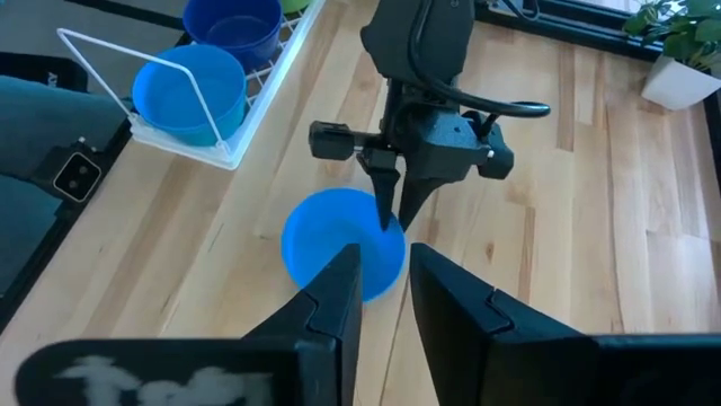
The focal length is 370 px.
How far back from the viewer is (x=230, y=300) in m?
0.369

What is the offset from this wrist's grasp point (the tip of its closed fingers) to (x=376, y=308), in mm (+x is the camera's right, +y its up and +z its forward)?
(8, -90, 265)

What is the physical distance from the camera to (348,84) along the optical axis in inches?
19.53

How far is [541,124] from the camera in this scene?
0.486 metres

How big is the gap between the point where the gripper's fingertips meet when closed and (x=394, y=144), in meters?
0.215

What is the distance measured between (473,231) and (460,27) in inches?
9.66

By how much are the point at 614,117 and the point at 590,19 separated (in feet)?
0.572

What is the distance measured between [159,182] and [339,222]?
0.709 ft

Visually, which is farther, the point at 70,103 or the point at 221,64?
the point at 70,103

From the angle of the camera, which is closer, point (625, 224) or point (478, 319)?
point (478, 319)

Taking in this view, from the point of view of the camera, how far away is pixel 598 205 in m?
0.438

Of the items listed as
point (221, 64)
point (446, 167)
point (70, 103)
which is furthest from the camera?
point (70, 103)

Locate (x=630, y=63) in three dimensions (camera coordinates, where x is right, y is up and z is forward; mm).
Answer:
(408, 207, 545)

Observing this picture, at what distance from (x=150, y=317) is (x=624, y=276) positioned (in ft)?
1.646

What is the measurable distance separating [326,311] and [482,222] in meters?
0.384

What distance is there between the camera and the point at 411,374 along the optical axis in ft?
1.146

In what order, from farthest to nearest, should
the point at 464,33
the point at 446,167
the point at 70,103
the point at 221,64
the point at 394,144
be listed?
the point at 70,103 → the point at 221,64 → the point at 394,144 → the point at 446,167 → the point at 464,33

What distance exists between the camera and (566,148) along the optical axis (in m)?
0.471

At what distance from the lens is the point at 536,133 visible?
0.479 meters

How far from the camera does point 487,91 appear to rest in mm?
505

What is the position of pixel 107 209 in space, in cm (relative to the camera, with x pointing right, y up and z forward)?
(-27.7, -0.9, 40.1)

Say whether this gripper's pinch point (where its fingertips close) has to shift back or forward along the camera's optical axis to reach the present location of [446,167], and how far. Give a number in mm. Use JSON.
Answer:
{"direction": "forward", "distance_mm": 170}

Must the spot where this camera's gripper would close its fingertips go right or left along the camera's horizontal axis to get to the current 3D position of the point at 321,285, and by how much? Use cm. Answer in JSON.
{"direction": "left", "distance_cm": 1.8}

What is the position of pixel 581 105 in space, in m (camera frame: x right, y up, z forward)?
(0.309, 0.133, 0.505)

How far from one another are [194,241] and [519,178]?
1.261ft

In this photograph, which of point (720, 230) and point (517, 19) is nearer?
point (720, 230)

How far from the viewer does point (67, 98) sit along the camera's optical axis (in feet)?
2.270
